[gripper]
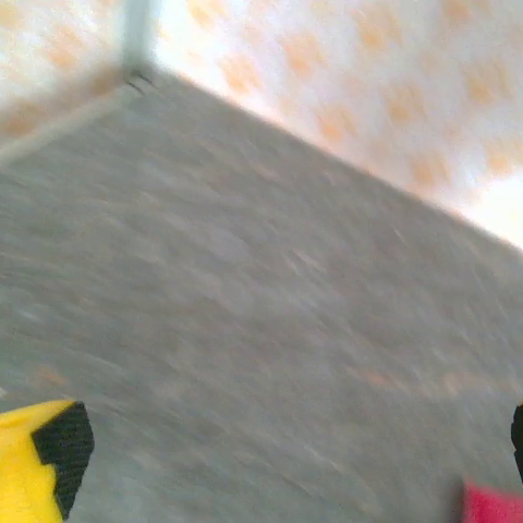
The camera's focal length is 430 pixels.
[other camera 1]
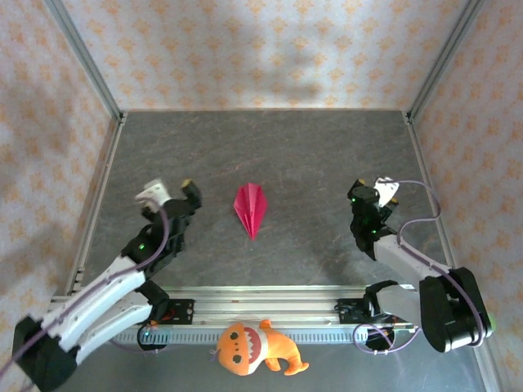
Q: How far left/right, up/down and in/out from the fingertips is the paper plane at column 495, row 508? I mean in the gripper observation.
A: The fingertips need to go 13.7 centimeters to the right, 21.1 centimeters down and 12.5 centimeters forward.
